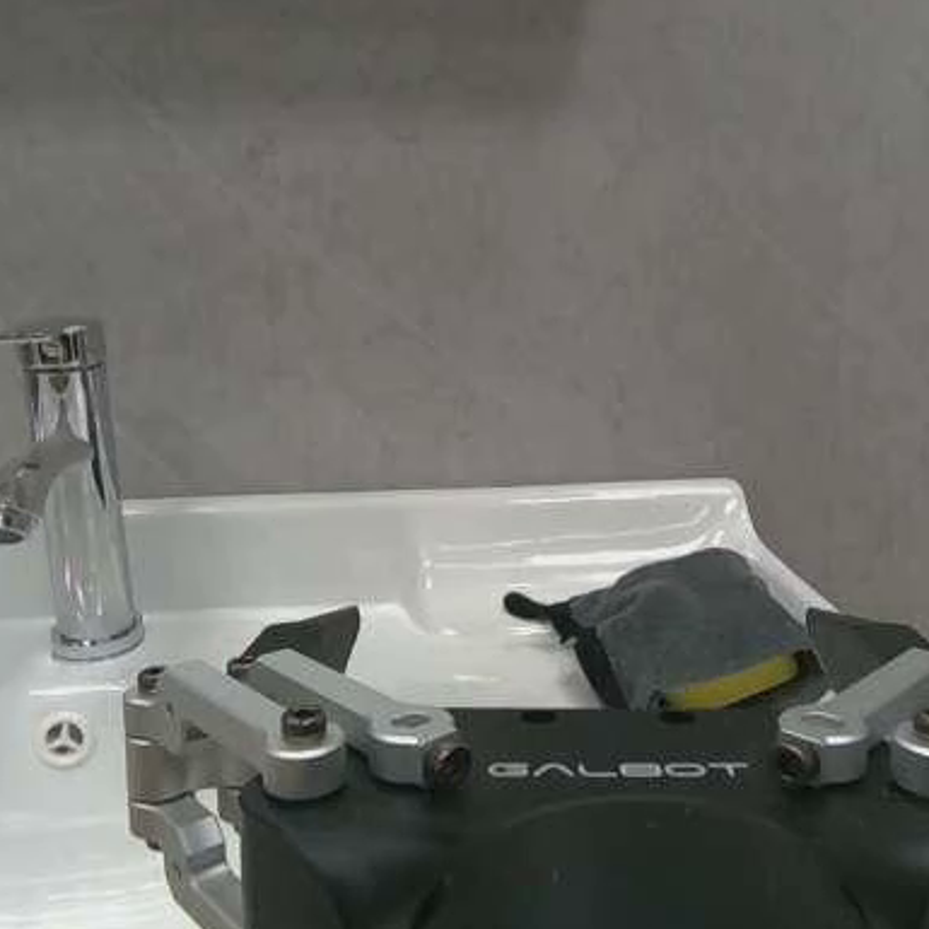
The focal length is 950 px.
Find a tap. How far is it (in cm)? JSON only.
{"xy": [97, 585], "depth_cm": 52.4}
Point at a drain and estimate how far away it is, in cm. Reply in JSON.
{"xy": [63, 739], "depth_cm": 48.8}
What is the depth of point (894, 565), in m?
0.69
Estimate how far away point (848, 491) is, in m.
0.67
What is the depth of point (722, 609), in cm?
45.9
